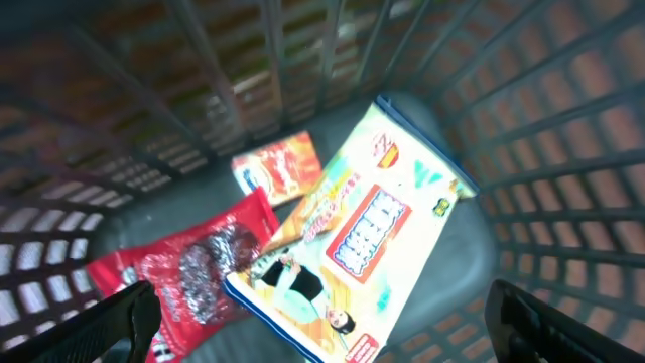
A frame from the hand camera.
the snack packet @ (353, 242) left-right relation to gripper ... Right
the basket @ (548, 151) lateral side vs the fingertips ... Right
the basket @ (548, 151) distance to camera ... 9.2in
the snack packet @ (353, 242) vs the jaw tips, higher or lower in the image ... Higher
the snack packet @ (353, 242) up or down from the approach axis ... Down
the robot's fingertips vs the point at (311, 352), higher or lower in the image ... Higher
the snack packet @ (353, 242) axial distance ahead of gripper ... 6.3in
